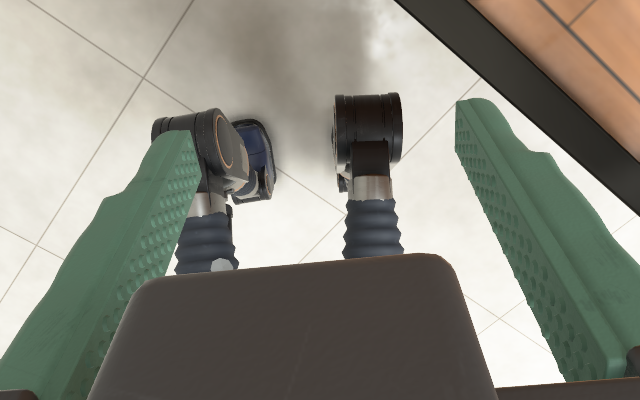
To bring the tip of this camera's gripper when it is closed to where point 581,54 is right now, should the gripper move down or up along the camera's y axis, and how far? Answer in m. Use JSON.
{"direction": "up", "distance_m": 0.084}

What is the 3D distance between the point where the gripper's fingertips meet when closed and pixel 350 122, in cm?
65.6

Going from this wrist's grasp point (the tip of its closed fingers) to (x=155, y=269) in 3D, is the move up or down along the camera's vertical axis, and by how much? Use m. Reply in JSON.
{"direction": "down", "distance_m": 0.035}

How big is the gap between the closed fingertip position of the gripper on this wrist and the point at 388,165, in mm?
658

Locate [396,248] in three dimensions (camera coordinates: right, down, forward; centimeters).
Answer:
(11.3, 7.2, 79.0)

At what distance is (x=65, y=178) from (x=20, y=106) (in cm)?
20.1

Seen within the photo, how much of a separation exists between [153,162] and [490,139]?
0.09 meters

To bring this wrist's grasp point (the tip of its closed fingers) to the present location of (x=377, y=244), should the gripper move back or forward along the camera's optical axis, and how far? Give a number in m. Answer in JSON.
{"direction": "forward", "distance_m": 0.618}

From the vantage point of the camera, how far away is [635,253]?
147.8 cm

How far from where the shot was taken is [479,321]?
5.296ft

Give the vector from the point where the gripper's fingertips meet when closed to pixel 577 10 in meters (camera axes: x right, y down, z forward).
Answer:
(0.173, -0.109, 0.194)

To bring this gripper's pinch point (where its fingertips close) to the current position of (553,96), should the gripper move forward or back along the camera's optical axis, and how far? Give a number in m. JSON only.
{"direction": "forward", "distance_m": 0.210}

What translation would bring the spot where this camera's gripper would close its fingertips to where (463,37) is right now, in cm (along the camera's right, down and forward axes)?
(9.4, -8.9, 18.8)

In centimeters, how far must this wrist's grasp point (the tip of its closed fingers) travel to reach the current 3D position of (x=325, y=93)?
108.7

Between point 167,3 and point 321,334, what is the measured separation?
3.957 ft

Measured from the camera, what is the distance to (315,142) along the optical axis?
1.30m

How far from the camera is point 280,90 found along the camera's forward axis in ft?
4.03

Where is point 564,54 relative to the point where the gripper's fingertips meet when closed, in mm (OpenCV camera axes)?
(171, -84, 210)

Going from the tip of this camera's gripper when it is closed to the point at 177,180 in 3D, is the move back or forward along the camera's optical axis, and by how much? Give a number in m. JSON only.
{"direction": "back", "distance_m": 0.021}

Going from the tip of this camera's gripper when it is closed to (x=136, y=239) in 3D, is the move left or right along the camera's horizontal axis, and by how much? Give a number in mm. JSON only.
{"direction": "left", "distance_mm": 41}
